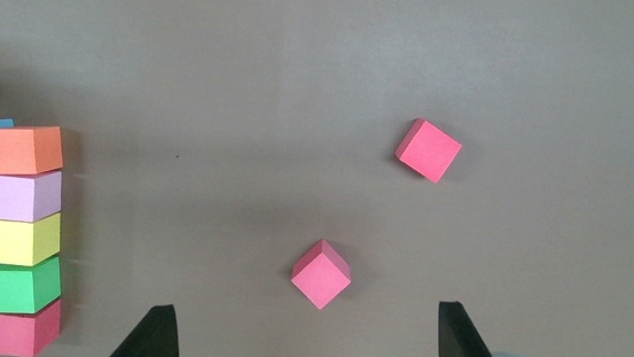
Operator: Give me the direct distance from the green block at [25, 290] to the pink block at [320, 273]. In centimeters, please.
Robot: They're about 41 cm apart.
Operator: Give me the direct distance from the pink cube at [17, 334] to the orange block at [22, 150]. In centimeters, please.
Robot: They're about 26 cm apart.
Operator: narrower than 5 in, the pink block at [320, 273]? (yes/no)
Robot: Yes
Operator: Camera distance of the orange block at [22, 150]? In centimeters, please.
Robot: About 58 cm.
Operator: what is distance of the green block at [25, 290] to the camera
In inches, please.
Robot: Roughly 24 in.
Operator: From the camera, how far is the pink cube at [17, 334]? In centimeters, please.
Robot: The depth is 61 cm.
